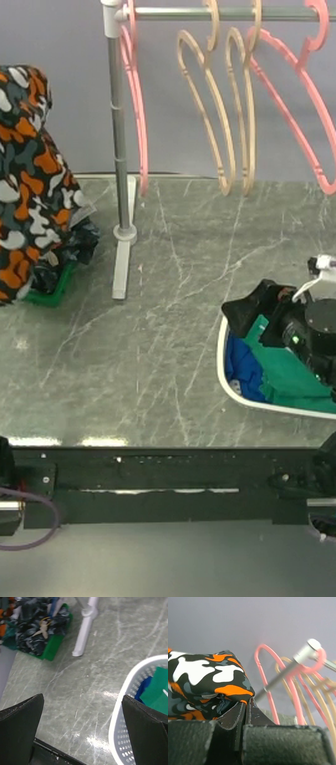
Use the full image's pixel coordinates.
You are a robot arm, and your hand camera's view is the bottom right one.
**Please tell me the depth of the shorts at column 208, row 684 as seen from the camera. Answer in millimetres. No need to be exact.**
126

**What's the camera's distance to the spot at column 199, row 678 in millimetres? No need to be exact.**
129

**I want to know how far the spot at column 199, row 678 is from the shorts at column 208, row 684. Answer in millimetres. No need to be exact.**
12

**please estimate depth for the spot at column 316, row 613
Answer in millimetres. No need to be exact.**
494

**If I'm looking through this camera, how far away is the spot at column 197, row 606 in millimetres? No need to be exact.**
433

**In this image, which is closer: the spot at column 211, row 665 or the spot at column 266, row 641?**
spot at column 211, row 665

